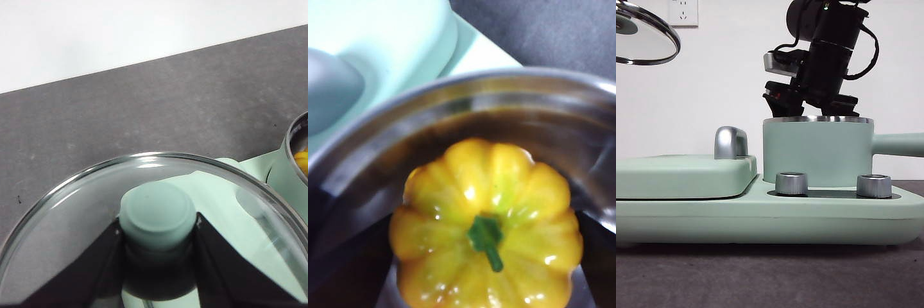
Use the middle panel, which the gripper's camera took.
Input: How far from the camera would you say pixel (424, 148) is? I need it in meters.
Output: 0.112 meters
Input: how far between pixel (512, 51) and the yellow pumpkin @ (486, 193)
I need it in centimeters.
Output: 15.8 centimeters
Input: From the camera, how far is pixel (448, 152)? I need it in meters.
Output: 0.104 meters
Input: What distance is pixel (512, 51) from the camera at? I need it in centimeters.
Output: 22.1 centimeters
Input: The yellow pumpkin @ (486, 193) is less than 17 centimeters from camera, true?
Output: Yes
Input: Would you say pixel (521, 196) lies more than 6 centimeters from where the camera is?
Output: Yes
